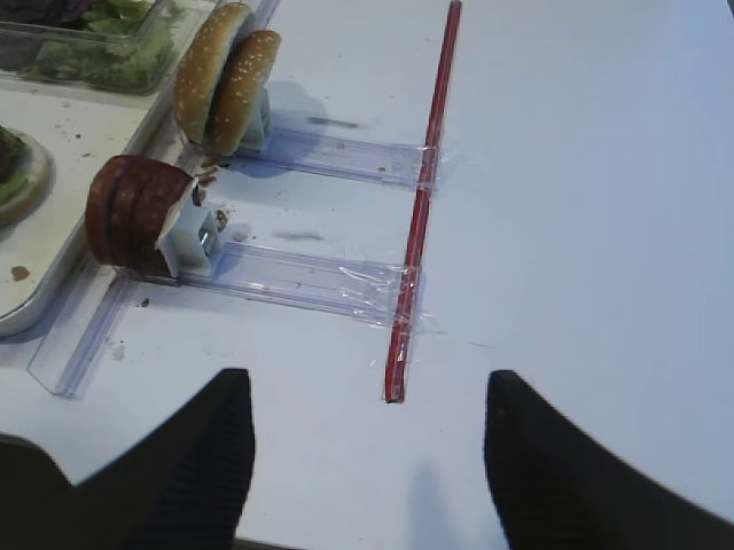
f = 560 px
Operator: Tool tip moves 6 inches along its heading. Still short of the patties at column 132, row 213 afterwards?
Robot: yes
Operator: Does the end effector need a leftward or rightward shift to align with the patties at column 132, row 213?
Robot: left
